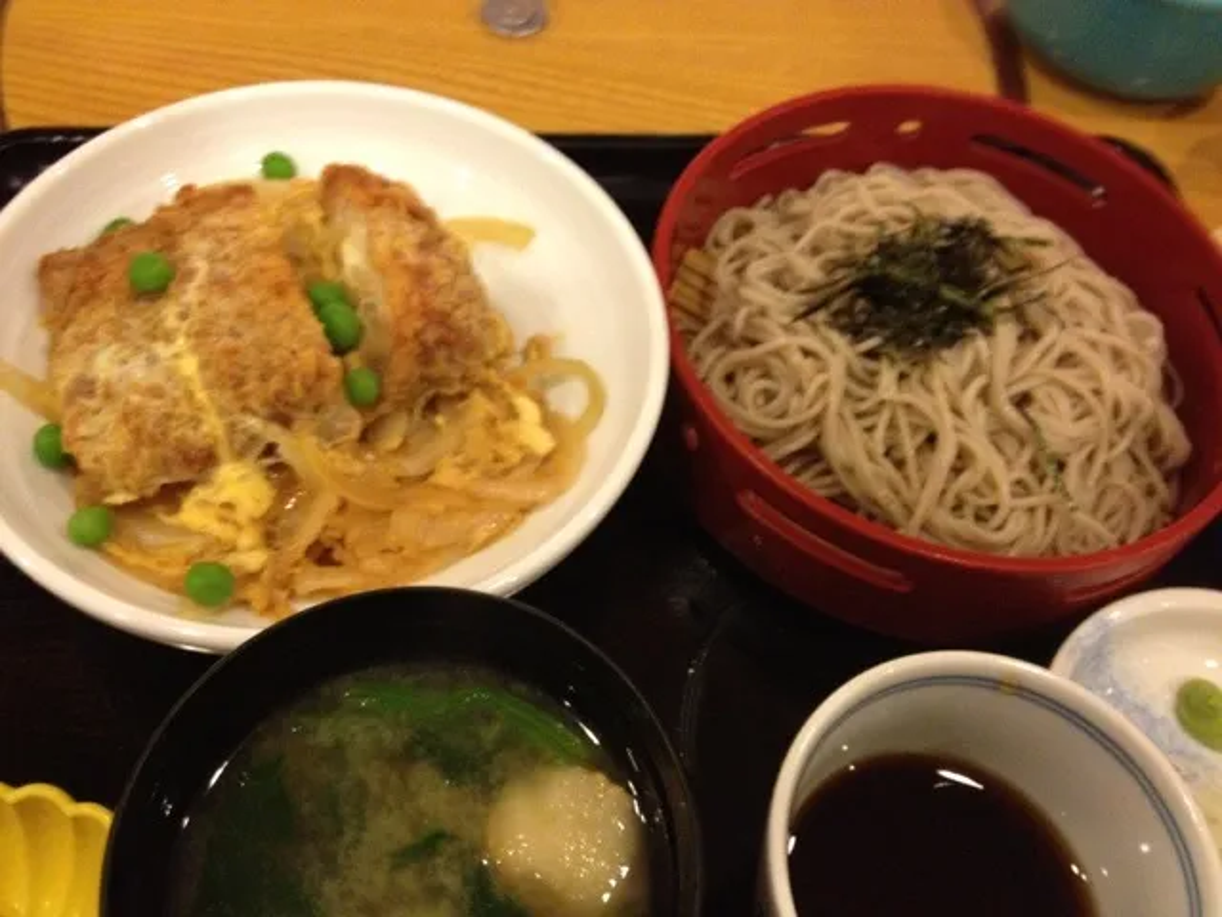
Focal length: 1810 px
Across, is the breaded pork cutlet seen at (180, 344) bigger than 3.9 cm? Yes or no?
yes
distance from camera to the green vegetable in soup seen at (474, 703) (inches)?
15.6 in from the camera.
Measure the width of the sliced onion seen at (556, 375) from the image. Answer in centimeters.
Just about 2.4 cm.
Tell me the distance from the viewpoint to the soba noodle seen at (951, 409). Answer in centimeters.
50.7 cm, roughly.
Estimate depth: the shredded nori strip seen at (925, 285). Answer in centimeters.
Roughly 51.9 cm from the viewpoint.
